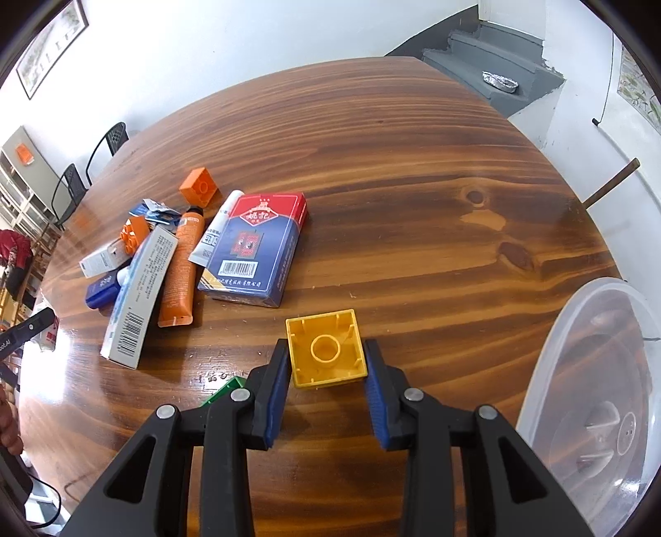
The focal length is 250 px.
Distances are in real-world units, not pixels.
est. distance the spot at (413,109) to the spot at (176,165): 14.0in
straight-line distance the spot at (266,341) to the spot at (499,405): 5.7in
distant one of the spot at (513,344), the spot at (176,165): The spot at (176,165)
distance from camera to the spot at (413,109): 10.5in
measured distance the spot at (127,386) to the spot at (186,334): 3.2in
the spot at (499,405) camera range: 4.2in
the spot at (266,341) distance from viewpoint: 6.0in
